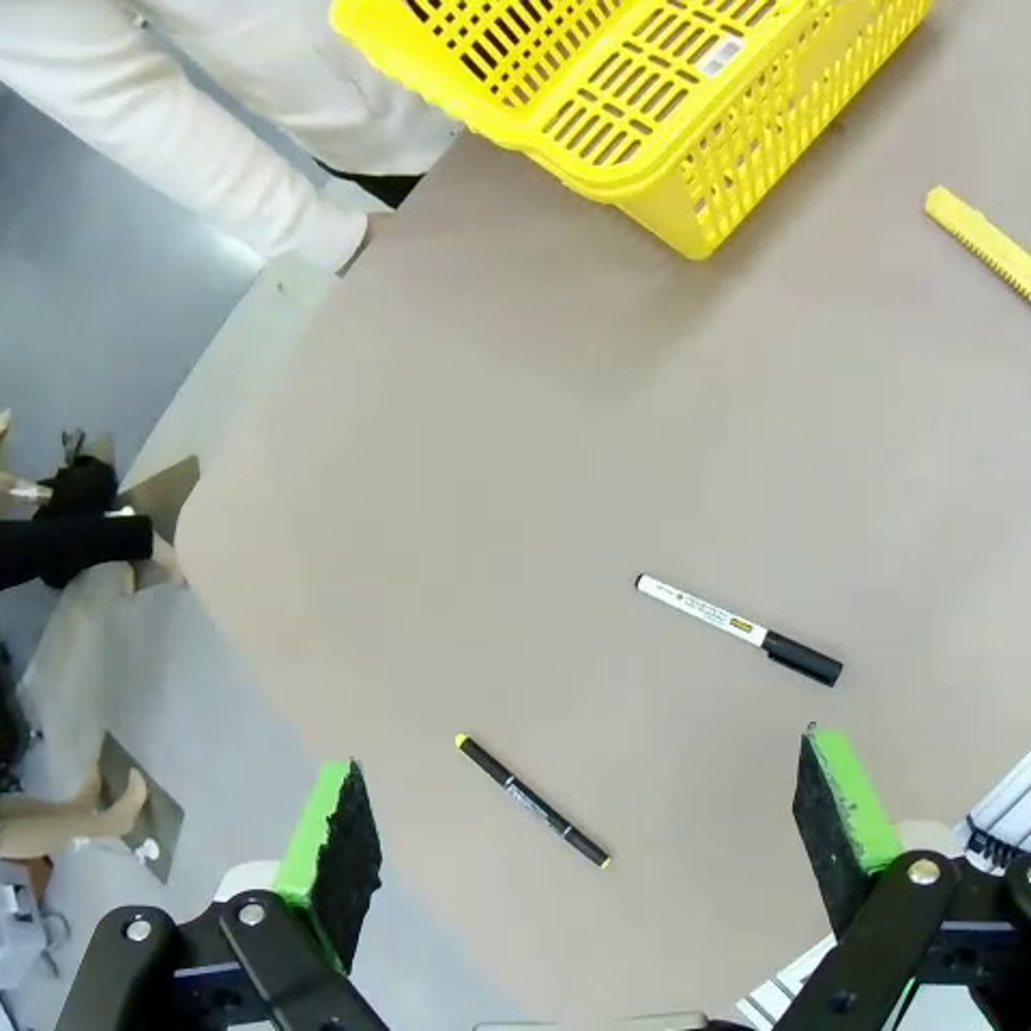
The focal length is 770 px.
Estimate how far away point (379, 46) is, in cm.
35.6
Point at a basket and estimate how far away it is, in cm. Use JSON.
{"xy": [699, 127], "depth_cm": 30.2}
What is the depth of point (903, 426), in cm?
43.6
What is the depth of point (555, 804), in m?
0.504
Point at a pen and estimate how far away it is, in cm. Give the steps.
Location: (780, 645)
Edge pixels: (636, 579), (837, 676)
Size in the image = √((837 - 636)² + (676 - 579)²) = 223 px
Real size ≈ 13.8 cm
Distance = focal length × real size / size in the image = 770 × 13.8 / 223 = 47.7 cm
